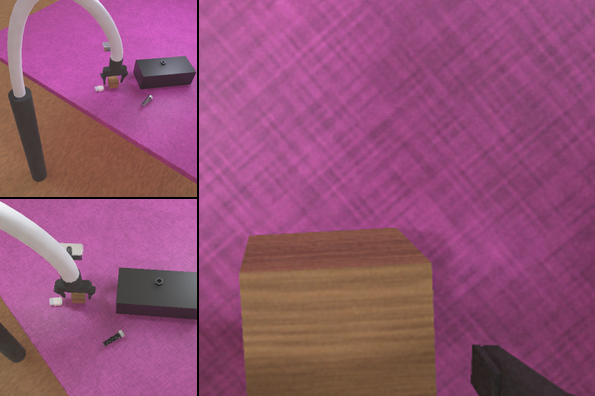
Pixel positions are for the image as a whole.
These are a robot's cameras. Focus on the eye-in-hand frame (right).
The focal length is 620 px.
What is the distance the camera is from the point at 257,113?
0.489 feet

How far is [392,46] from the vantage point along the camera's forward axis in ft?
0.501

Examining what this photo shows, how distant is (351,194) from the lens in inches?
6.14

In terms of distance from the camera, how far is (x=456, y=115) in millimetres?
158

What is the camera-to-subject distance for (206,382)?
6.13 inches

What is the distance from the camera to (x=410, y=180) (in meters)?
0.158

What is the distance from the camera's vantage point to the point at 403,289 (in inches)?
4.83

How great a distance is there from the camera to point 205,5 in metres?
0.143
